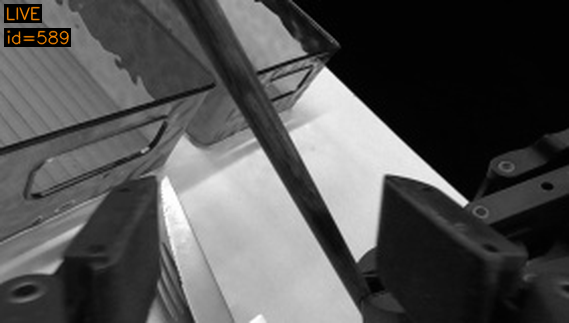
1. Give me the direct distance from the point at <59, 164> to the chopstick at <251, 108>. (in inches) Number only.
6
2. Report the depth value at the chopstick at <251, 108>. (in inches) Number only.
3
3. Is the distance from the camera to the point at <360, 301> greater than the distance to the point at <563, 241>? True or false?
false
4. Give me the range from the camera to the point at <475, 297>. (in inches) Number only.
3
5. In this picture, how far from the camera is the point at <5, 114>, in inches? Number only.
10
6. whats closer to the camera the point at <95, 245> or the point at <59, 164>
point at <95, 245>
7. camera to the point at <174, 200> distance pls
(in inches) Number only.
10
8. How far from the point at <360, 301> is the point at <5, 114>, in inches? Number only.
9
